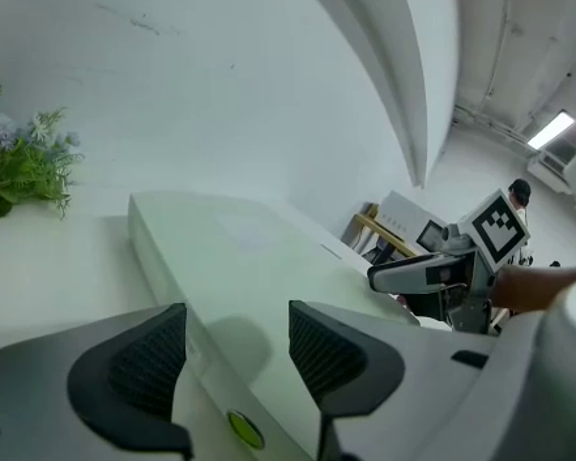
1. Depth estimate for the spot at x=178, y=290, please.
About 0.129 metres.
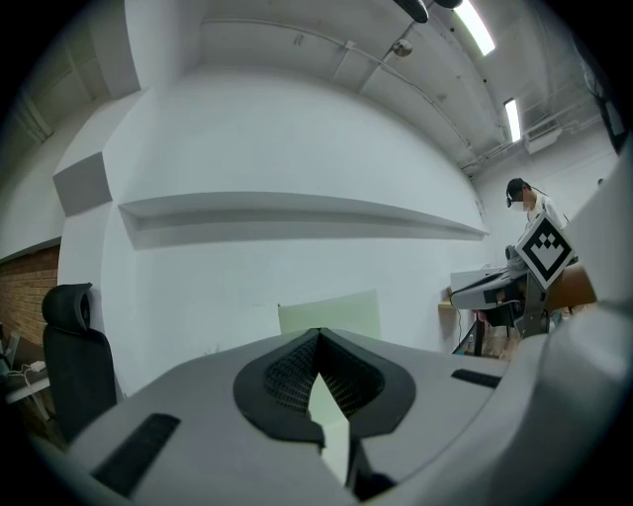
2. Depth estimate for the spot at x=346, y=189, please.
About 0.709 metres.
